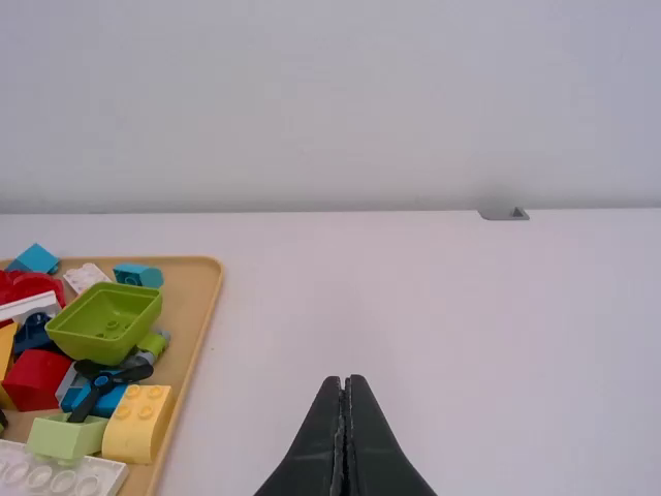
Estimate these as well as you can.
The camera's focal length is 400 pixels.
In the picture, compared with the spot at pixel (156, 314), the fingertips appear lower.
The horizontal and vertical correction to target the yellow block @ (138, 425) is 13 cm to the left and 15 cm down.
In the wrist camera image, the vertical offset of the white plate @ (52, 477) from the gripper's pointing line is 15 cm down.
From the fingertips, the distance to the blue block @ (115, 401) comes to 25 cm.
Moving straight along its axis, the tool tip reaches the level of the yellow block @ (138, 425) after 12 cm.
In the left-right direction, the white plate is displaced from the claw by 17 cm to the left.
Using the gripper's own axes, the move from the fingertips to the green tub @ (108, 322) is 19 cm to the left, 13 cm down and 21 cm forward.
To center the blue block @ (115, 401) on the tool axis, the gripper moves 16 cm to the left and 15 cm down.
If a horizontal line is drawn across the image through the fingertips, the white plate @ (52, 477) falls below it.
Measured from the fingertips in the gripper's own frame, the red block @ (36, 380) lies 22 cm to the left, 14 cm down and 15 cm forward.
